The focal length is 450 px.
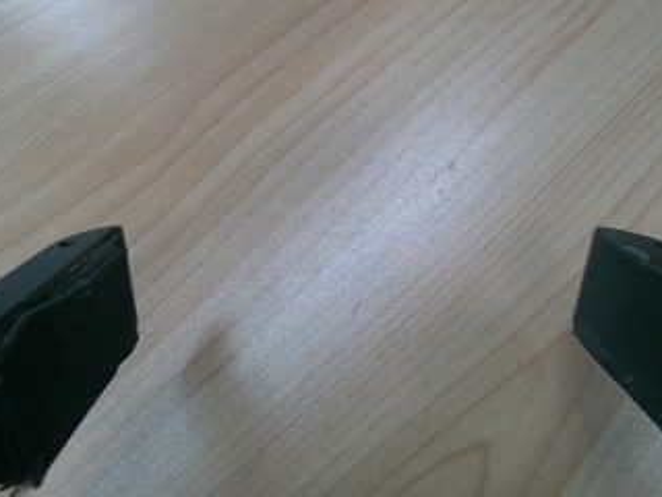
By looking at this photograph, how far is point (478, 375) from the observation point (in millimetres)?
105

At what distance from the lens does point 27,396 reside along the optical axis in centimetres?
6.2

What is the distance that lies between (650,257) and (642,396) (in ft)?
0.077

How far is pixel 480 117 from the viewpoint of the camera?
13.4 centimetres

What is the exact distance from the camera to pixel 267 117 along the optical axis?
0.141 metres

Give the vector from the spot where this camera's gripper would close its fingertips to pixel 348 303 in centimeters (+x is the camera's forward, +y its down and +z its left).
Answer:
(0.1, 0.6, 0.4)

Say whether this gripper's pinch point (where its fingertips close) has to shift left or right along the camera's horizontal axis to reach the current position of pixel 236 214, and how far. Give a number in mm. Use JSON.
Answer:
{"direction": "left", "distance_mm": 35}

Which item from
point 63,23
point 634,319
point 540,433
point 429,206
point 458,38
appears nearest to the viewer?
point 634,319

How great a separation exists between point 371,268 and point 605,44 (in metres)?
0.105

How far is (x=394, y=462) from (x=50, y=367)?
0.072 m

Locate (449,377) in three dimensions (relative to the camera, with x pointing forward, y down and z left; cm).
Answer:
(10.5, 3.0, -2.8)

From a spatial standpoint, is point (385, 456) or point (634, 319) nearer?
point (634, 319)

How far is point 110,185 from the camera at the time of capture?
13.6 cm

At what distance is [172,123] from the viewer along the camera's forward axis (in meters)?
0.144

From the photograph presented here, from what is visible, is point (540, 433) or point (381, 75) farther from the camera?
point (381, 75)

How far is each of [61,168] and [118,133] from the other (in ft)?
0.069

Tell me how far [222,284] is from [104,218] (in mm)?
44

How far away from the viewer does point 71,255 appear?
7.6 cm

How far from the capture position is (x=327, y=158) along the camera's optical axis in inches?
5.24

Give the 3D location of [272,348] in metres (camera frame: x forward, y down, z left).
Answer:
(0.112, 0.025, 0.015)

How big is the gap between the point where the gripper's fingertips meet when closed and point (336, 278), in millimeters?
8

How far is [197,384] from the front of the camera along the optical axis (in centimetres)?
11.0

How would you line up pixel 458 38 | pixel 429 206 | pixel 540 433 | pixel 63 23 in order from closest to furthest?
pixel 540 433 < pixel 429 206 < pixel 458 38 < pixel 63 23

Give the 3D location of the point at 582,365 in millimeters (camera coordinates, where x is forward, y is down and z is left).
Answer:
(104, 27, -58)

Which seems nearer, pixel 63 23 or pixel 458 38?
pixel 458 38

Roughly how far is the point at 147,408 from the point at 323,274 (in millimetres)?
55

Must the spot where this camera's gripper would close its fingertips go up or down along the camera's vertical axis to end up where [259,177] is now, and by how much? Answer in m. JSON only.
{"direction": "up", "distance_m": 0.029}
